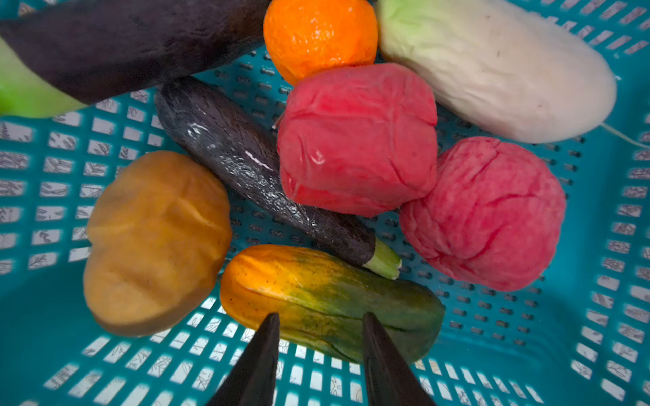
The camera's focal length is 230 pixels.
Operator: Give the along-axis distance from the fingertip plane to the dark eggplant seen at [253, 165]. In inches, please. Round it.
Robot: Approximately 2 in
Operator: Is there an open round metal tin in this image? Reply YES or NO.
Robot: NO
Operator: Locate a green-orange cucumber and estimate the distance from the camera (inches).
Robot: [330, 298], 5 in
Operator: By how much, and which way, is the white radish seen at [493, 67] off to the side of the gripper, in inches? Round it.
Robot: Right: 3 in
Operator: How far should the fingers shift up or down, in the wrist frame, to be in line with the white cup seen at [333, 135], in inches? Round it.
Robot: I can't answer that: there isn't a white cup in the photo.
